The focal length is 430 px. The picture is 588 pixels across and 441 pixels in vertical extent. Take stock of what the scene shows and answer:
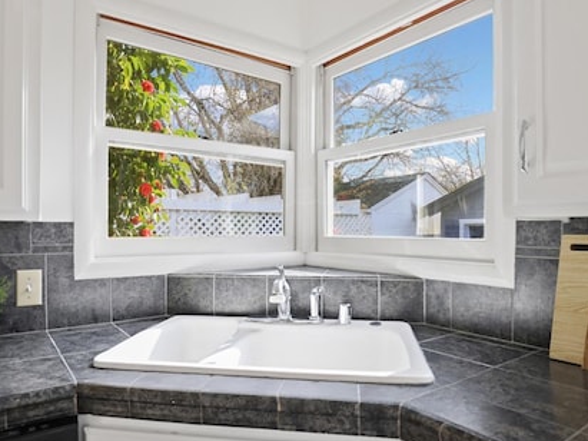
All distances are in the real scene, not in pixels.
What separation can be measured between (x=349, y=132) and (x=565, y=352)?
1268 millimetres

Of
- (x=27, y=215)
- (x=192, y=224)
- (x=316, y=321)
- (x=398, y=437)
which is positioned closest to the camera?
(x=398, y=437)

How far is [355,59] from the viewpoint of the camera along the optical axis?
6.45 ft

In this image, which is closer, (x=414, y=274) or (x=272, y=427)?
(x=272, y=427)

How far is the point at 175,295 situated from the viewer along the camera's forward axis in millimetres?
1698

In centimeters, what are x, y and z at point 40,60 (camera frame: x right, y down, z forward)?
(-82, -52, 141)

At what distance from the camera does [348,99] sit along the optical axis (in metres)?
2.03

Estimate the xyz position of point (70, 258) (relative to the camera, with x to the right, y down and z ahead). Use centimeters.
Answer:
(-79, 14, 151)

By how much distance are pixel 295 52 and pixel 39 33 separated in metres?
1.11

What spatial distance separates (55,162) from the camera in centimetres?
149

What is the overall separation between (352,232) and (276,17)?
1.06 meters

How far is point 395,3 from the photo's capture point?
1.68 metres

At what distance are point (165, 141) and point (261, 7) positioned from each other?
0.77 metres

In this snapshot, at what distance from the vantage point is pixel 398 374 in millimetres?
987

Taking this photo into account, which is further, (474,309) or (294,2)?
(294,2)

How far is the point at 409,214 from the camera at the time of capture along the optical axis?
5.68 feet

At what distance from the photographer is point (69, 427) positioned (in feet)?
3.17

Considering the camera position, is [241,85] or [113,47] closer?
[113,47]

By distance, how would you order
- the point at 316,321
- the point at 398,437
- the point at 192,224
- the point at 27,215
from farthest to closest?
1. the point at 192,224
2. the point at 316,321
3. the point at 27,215
4. the point at 398,437

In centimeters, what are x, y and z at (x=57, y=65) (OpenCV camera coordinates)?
(-82, -53, 150)

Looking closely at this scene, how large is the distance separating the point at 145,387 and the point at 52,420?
0.73 ft

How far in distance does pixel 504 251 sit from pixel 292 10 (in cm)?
149

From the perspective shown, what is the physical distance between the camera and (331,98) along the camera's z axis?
83.0 inches
